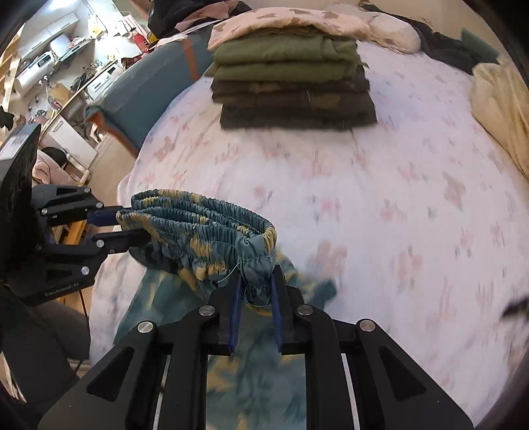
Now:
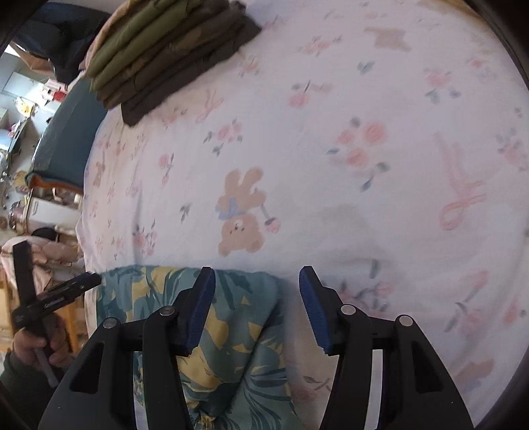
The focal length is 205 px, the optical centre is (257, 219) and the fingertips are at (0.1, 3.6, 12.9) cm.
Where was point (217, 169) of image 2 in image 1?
[314, 233]
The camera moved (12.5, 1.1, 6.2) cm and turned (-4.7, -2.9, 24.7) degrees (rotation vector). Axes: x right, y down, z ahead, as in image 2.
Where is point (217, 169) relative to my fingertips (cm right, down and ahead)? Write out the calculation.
In image 1: (314, 233)
Lens distortion: small
Corrected for the turn = (314, 233) rotated by (4.7, 2.9, -24.7) degrees = (322, 189)
Parallax in x = 322 - 217 = 105 px
Pixels from centre = 322 - 257 = 65 px
Depth = (focal length * move right - pixels from centre * move ahead) / parallax = (205 * 12.5 - 65 * 6.2) / 105 = (2562.5 - 403) / 105 = 2159.5 / 105 = 20.6 cm
Right of the camera ≈ -4.2 cm
Down from the camera ≈ -5.3 cm
From the fingertips = (right, down, depth) - fingertips = (-4.2, -5.3, 20.6) - (0.1, 3.6, 12.9) = (-4.3, -8.9, 7.7) cm
Between the fingers? no
